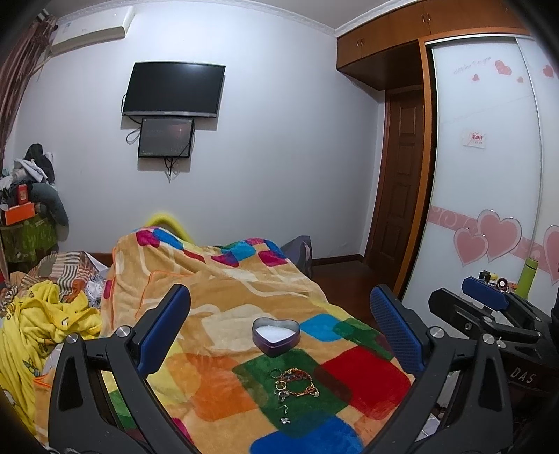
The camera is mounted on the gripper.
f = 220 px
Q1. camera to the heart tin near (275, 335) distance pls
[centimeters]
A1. 39.9

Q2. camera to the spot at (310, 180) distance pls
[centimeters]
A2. 189.9

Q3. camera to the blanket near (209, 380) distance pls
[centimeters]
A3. 25.2

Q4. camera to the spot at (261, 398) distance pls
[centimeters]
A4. 25.5

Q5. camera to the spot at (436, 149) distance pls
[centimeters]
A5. 97.9

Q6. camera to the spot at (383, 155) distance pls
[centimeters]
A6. 206.3

